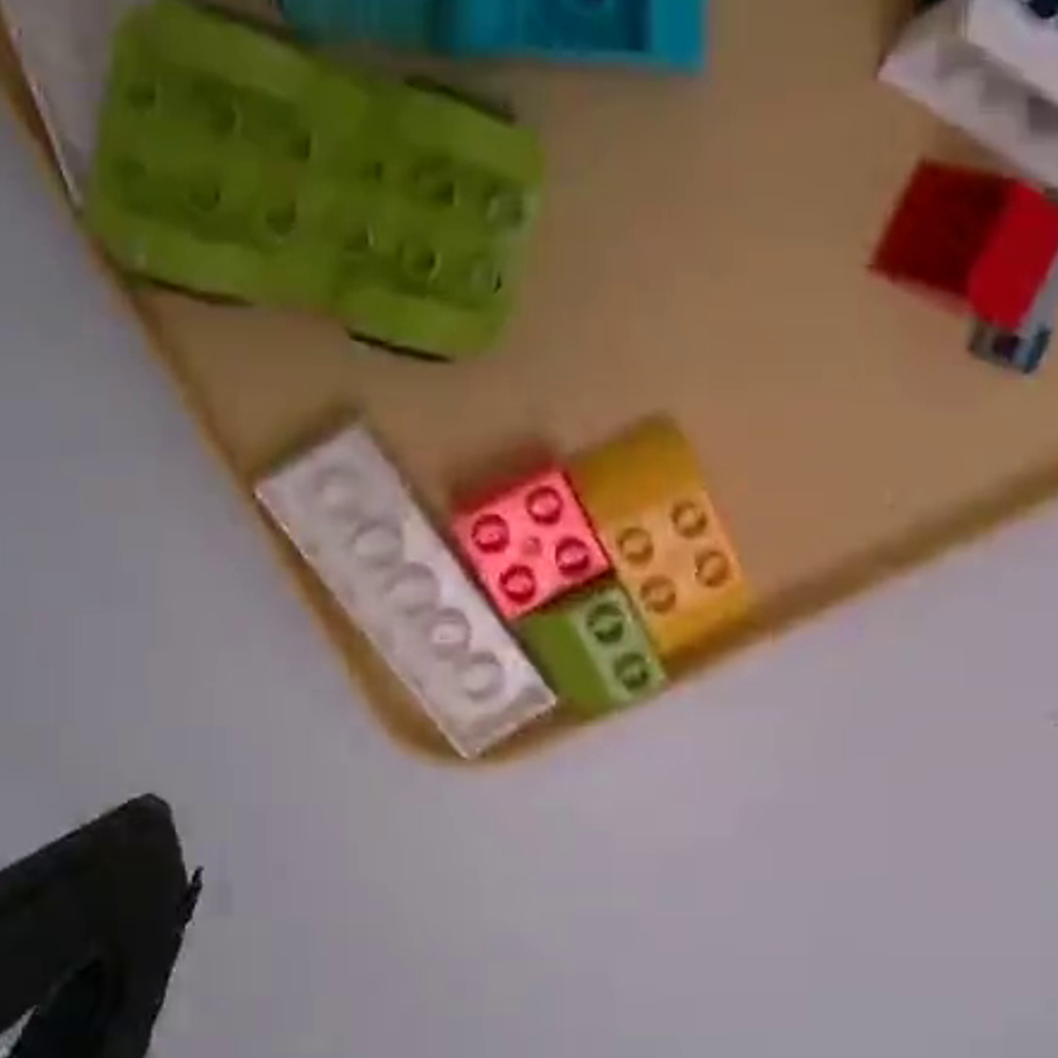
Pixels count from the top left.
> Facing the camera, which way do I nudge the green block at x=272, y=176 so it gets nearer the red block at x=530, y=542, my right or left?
left
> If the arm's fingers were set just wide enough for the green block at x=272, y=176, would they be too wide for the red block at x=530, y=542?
yes
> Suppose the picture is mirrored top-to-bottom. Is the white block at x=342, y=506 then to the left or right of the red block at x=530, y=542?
left
